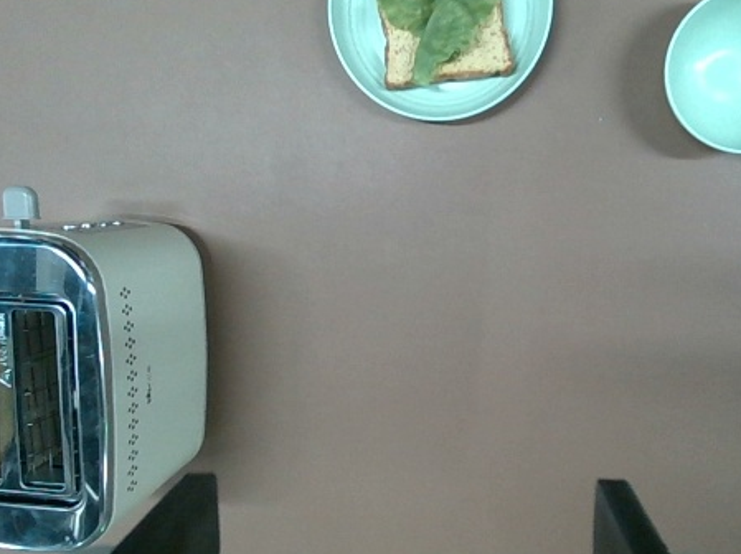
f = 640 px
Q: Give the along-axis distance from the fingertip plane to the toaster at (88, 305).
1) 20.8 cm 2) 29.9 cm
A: 2)
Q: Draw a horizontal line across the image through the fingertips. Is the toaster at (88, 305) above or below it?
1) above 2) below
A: 1)
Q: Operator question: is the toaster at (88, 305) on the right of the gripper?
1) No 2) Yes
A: 1)
